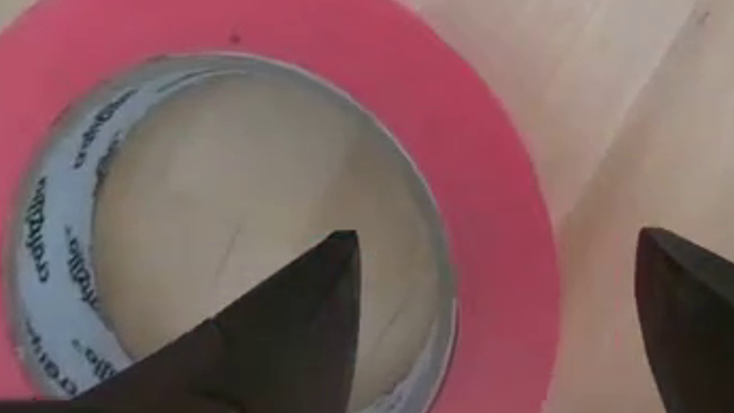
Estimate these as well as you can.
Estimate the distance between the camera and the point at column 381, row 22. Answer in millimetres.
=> Approx. 111 mm.
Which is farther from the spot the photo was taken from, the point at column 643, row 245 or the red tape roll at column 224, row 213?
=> The red tape roll at column 224, row 213.
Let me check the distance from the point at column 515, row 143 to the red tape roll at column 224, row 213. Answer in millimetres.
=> Approx. 65 mm.
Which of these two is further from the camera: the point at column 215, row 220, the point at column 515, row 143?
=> The point at column 215, row 220.
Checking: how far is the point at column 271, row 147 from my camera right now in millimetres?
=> Approx. 144 mm.
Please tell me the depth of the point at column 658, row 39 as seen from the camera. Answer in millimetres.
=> Approx. 128 mm.
